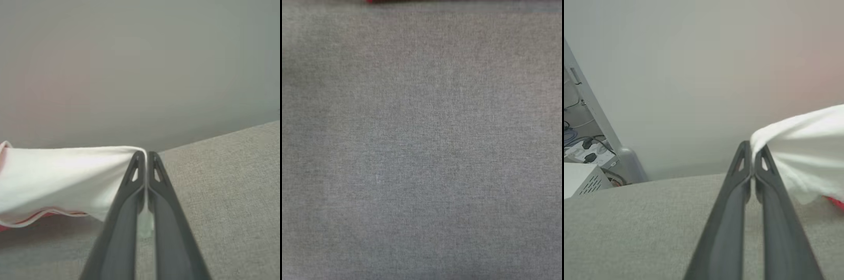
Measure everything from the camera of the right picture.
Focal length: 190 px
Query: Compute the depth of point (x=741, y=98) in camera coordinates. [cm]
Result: Point (x=741, y=98) sits about 40.9 centimetres away.
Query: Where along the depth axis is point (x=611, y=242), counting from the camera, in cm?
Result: The depth is 22.6 centimetres.
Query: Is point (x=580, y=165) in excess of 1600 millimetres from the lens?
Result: no
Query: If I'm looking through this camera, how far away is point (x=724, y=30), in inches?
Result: The camera is 12.9 inches from point (x=724, y=30).
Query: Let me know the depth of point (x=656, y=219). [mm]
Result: The camera is 238 millimetres from point (x=656, y=219).
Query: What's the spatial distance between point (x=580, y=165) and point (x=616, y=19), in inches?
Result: About 18.4 inches, straight-line.
